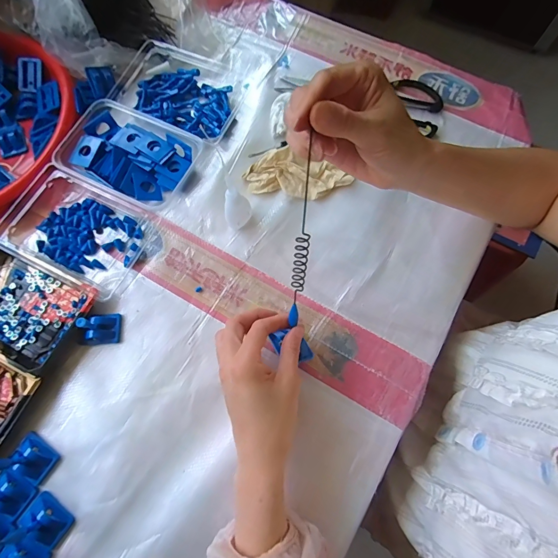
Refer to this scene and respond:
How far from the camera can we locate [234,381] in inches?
11.75

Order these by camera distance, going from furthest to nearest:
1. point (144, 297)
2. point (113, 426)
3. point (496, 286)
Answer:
point (496, 286) → point (144, 297) → point (113, 426)

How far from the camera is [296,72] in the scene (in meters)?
0.507

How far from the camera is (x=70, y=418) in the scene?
0.374m

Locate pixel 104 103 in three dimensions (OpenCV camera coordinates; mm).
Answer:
(-228, -229, 452)

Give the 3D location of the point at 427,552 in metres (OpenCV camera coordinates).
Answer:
(0.140, 0.258, 0.326)

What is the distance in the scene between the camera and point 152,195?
446 mm

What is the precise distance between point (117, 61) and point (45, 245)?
28.4cm

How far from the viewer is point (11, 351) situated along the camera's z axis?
38.8 cm

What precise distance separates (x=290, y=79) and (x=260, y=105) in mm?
61

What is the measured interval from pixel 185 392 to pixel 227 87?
1.330 ft

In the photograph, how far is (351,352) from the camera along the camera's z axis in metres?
0.380

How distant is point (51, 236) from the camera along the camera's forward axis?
0.434 meters

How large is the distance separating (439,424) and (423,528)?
11.9 centimetres

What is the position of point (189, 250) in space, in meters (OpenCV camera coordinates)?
(-0.109, -0.035, 0.424)

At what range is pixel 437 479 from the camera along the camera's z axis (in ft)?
1.168

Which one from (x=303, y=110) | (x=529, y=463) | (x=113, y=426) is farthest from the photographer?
(x=113, y=426)

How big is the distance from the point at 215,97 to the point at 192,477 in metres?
0.475

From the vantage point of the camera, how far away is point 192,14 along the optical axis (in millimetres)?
510

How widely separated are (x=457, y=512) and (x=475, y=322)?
30.2 cm

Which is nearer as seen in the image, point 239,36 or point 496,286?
point 239,36

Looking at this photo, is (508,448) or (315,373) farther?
(315,373)

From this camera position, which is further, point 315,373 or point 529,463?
point 315,373
